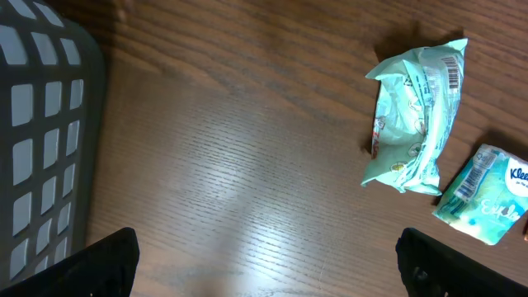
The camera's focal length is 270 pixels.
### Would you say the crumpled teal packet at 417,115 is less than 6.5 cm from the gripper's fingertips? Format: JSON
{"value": false}

